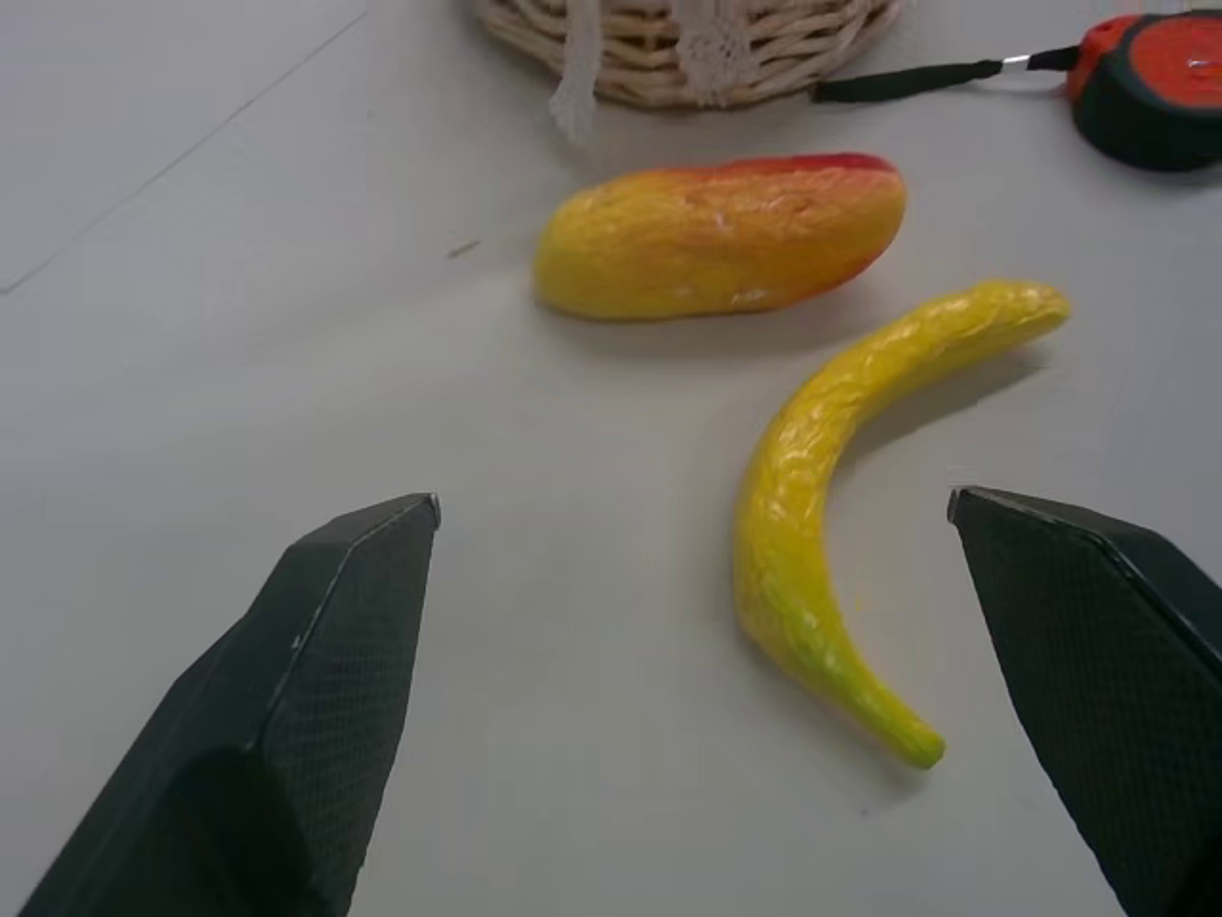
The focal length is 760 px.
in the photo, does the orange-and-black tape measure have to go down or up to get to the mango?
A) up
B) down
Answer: B
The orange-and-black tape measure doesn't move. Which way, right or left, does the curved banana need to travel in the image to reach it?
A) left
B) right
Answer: B
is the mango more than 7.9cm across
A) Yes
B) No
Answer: B
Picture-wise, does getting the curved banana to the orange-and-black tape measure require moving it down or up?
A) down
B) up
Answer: B
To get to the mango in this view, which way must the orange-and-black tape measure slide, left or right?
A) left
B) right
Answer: A
